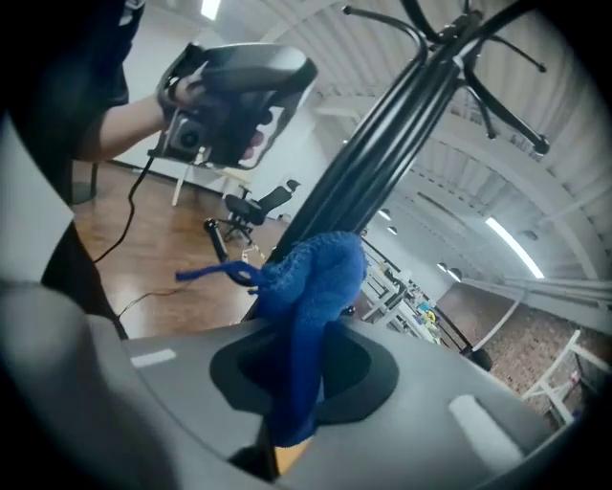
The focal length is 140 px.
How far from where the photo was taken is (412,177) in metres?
2.834

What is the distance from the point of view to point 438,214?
2.790 metres

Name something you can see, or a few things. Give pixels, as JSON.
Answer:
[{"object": "pole", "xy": [382, 135]}, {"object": "cloth", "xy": [307, 297]}]

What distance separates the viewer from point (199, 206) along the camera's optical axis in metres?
2.110

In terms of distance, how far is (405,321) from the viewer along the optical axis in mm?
1315

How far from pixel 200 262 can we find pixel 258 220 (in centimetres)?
89.8

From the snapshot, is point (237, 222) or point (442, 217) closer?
point (237, 222)

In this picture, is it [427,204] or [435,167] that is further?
[427,204]

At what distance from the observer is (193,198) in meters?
2.177

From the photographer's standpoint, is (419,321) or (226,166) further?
(419,321)

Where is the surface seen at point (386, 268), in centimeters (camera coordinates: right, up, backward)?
(147.8, -49.1, -253.7)

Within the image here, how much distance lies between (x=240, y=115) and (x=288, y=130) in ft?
11.016

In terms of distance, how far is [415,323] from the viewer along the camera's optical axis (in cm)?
129.5

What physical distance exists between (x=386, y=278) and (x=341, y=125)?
140.91 inches

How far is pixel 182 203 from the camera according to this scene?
6.194 feet

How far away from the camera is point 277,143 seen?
266.9 centimetres

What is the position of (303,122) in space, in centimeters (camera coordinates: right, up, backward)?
(-11.5, 255.9, -257.7)

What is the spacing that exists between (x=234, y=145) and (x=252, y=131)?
0.075 ft
